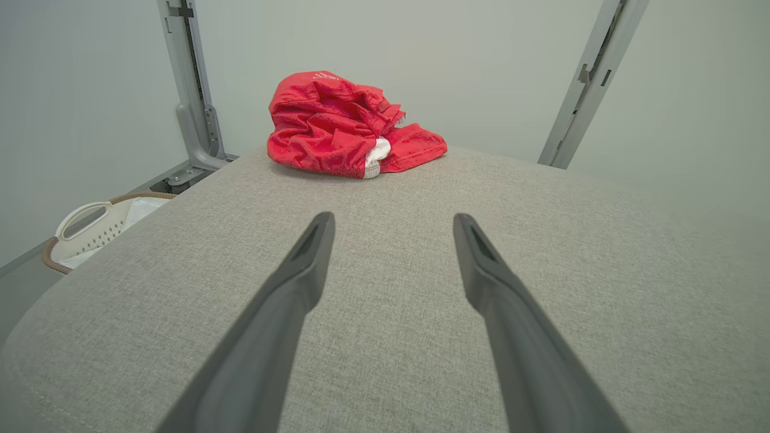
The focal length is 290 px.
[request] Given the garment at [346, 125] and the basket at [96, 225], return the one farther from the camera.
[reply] the basket
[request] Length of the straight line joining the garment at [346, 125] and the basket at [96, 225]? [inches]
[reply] around 24.8 inches
